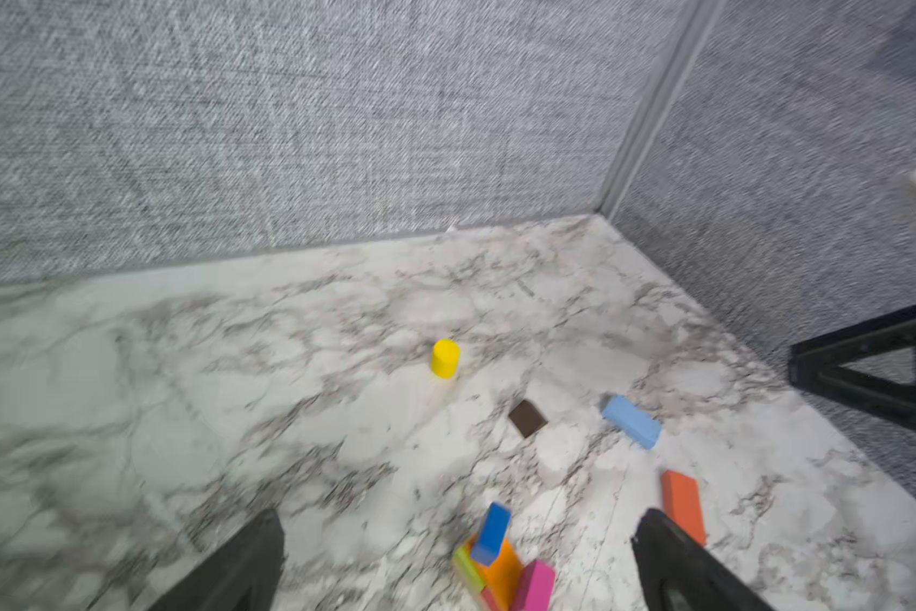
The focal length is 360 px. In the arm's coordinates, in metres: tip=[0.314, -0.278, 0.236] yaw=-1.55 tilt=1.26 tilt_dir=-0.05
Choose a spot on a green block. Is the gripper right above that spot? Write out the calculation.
Green block: at (466, 569)
Going straight down, the gripper lands: below the image
Error right in the image ≈ 0.051 m
Error up in the image ≈ 0.040 m
Image right, in the arm's axes = (cos(yaw), sin(yaw)) = (cos(-1.55), sin(-1.55)) = (0.021, -1.000)
Image up, in the arm's axes = (-sin(yaw), cos(yaw)) = (1.000, 0.021)
Move = error right * image right + error up * image up = 0.051 * (0.021, -1.000) + 0.040 * (1.000, 0.021) = (0.041, -0.050) m
New position = tip + move = (0.314, -0.278) + (0.041, -0.050) = (0.355, -0.328) m
Length of the move = sqrt(0.041^2 + (-0.050)^2) = 0.065 m
Lined up (within 0.02 m)? 0.065 >= 0.02, so no
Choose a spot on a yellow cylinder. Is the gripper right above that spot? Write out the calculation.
Yellow cylinder: at (445, 350)
Going straight down, the gripper lands: below the image
Error right in the image ≈ 0.031 m
Error up in the image ≈ 0.229 m
Image right, in the arm's axes = (cos(yaw), sin(yaw)) = (cos(-1.55), sin(-1.55)) = (0.021, -1.000)
Image up, in the arm's axes = (-sin(yaw), cos(yaw)) = (1.000, 0.021)
Move = error right * image right + error up * image up = 0.031 * (0.021, -1.000) + 0.229 * (1.000, 0.021) = (0.230, -0.026) m
New position = tip + move = (0.314, -0.278) + (0.230, -0.026) = (0.544, -0.304) m
Length of the move = sqrt(0.230^2 + (-0.026)^2) = 0.231 m
Lined up (within 0.02 m)? 0.231 >= 0.02, so no
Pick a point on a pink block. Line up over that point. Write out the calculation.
Pink block: at (527, 609)
Going straight down, the gripper lands: below the image
Error right in the image ≈ 0.076 m
Error up in the image ≈ 0.009 m
Image right, in the arm's axes = (cos(yaw), sin(yaw)) = (cos(-1.55), sin(-1.55)) = (0.021, -1.000)
Image up, in the arm's axes = (-sin(yaw), cos(yaw)) = (1.000, 0.021)
Move = error right * image right + error up * image up = 0.076 * (0.021, -1.000) + 0.009 * (1.000, 0.021) = (0.011, -0.076) m
New position = tip + move = (0.314, -0.278) + (0.011, -0.076) = (0.325, -0.354) m
Length of the move = sqrt(0.011^2 + (-0.076)^2) = 0.077 m
Lined up already (within 0.02 m)? 0.077 >= 0.02, so no
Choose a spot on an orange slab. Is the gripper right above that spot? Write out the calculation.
Orange slab: at (682, 501)
Going straight down, the gripper lands: below the image
Error right in the image ≈ 0.268 m
Error up in the image ≈ 0.101 m
Image right, in the arm's axes = (cos(yaw), sin(yaw)) = (cos(-1.55), sin(-1.55)) = (0.021, -1.000)
Image up, in the arm's axes = (-sin(yaw), cos(yaw)) = (1.000, 0.021)
Move = error right * image right + error up * image up = 0.268 * (0.021, -1.000) + 0.101 * (1.000, 0.021) = (0.107, -0.266) m
New position = tip + move = (0.314, -0.278) + (0.107, -0.266) = (0.421, -0.544) m
Length of the move = sqrt(0.107^2 + (-0.266)^2) = 0.287 m
Lined up (within 0.02 m)? 0.287 >= 0.02, so no
